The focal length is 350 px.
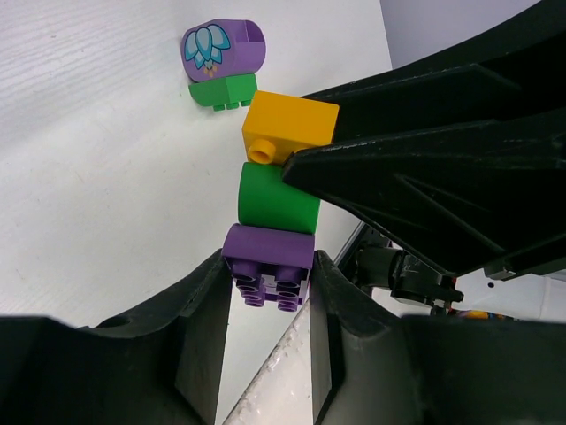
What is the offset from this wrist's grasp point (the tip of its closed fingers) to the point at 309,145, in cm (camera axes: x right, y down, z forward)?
(1.6, -4.1, -3.3)

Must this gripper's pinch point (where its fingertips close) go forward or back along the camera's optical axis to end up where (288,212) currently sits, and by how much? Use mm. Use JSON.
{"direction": "back", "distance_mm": 24}

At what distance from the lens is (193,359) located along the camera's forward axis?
0.279ft

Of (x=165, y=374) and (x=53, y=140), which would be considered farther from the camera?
(x=53, y=140)

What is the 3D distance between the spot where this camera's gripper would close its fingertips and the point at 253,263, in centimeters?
2.6

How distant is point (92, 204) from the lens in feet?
0.761

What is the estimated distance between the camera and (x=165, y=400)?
68 millimetres

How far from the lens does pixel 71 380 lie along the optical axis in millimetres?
42

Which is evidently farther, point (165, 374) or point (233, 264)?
point (233, 264)

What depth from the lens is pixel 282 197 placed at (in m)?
0.124

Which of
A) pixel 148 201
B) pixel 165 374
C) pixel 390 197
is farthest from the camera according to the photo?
pixel 148 201

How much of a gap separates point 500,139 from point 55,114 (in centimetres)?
23.3

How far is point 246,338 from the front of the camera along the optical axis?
363 mm

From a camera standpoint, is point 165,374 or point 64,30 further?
point 64,30

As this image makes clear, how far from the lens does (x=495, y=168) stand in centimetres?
9.3

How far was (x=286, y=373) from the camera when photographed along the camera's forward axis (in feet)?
1.403

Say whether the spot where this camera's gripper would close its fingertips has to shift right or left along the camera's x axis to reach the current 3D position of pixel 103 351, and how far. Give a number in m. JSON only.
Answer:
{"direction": "left", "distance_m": 0.018}

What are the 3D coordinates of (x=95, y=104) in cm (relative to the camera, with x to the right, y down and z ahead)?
(-12.2, -7.5, 22.6)

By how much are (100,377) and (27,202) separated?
0.661 feet

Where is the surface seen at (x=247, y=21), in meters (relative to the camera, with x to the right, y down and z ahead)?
(-0.023, -0.141, 0.247)

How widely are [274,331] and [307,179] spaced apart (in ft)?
1.046

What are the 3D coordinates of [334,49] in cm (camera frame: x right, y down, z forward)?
(6.9, -21.0, 42.7)

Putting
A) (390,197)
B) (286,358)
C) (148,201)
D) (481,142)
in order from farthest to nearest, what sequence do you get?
(286,358) → (148,201) → (390,197) → (481,142)

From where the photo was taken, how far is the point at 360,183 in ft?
0.371

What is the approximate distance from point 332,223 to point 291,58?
0.211m

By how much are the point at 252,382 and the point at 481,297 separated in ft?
0.909

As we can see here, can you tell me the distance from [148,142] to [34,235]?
9.8 centimetres
